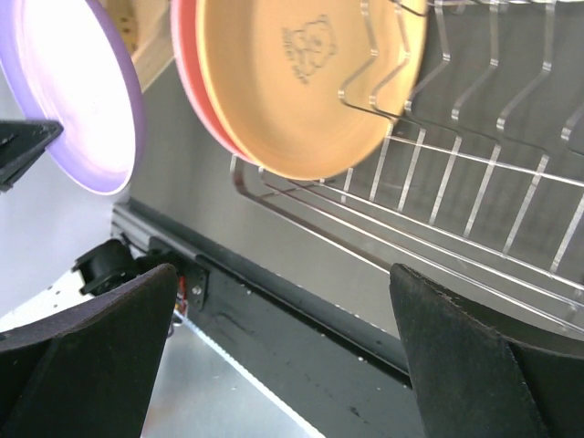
<question>If you were moving the dish rack at <469, 189> instead, would you move it right or left, as the camera sees it, to put it dead centre? Return JSON.</question>
<answer>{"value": "left"}</answer>
<question>To push the dish rack at <469, 189> aside, should the gripper travel along the right or left part of the frame? Return JSON.</question>
<answer>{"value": "right"}</answer>
